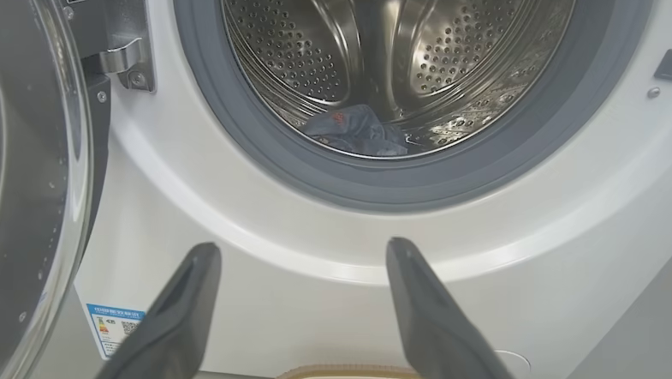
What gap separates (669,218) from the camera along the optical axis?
0.374 meters

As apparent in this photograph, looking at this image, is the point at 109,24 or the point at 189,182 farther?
the point at 189,182

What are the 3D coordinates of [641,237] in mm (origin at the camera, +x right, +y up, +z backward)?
(268, -42, -386)

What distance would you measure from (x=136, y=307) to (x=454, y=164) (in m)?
0.354

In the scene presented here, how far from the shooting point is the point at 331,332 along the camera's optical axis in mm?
466

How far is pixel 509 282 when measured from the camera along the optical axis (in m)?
0.418

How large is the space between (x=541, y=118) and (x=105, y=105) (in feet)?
1.072

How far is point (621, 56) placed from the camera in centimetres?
30.7

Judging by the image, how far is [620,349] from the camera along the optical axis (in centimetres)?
67.5

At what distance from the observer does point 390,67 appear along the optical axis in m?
0.625

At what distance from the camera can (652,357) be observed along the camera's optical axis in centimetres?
67.3

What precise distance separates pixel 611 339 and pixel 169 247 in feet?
2.245

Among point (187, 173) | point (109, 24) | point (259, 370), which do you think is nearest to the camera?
point (109, 24)

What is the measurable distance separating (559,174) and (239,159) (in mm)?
272

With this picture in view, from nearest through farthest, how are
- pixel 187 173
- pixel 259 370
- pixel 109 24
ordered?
1. pixel 109 24
2. pixel 187 173
3. pixel 259 370

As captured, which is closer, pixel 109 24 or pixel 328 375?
pixel 109 24

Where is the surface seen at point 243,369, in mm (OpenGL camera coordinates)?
(-114, -219, -513)

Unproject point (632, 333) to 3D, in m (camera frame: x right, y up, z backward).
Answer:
(0.475, -0.233, -0.706)

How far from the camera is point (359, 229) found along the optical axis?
405 mm

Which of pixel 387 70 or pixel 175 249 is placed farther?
pixel 387 70

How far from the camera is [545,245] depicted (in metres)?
0.394

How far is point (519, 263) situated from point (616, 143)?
0.132 metres

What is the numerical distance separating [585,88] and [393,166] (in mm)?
165
